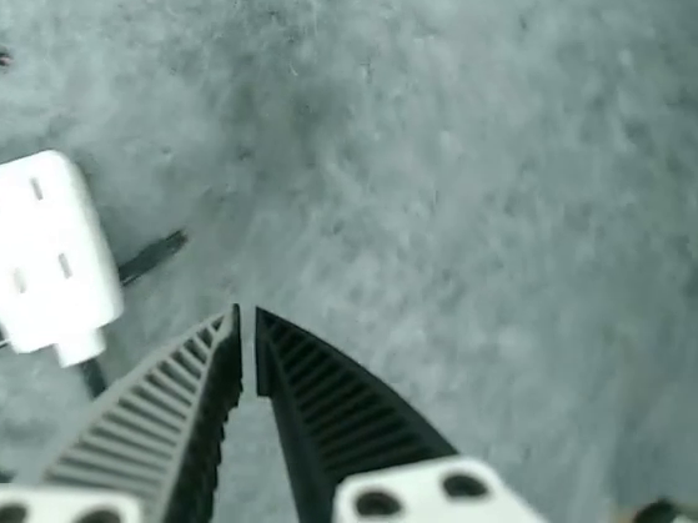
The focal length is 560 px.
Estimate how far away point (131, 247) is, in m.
0.171
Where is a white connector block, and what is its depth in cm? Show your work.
Location: (41, 257)
Endpoints: (7, 163), (79, 360)
Span in the image = √((79 − 7)² + (360 − 163)²) = 210 px
Real span ≈ 5.5 cm
Distance = focal length × real span / span in the image = 560 × 5.5 / 210 = 14.7 cm
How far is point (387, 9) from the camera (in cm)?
17.9
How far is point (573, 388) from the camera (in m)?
0.192
